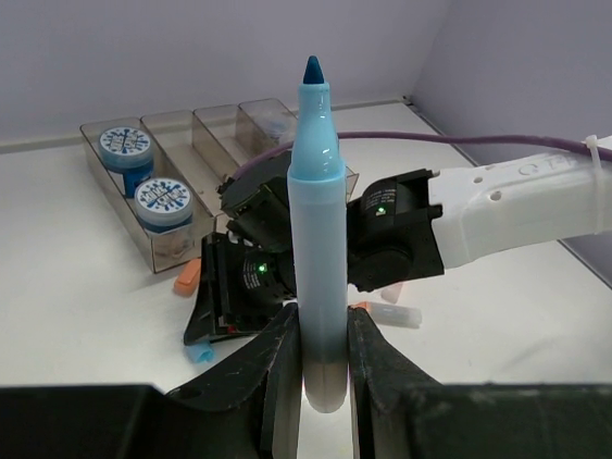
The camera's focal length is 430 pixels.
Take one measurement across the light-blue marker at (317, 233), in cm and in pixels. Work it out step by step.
Actual size ≈ 1.3 cm
Edge pixels: (292, 234), (345, 233)
Apparent size = √((345 − 292)² + (234 − 233)²) = 53 px
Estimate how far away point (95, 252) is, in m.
0.501
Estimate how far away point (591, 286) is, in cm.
72.6
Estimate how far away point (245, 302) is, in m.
0.395
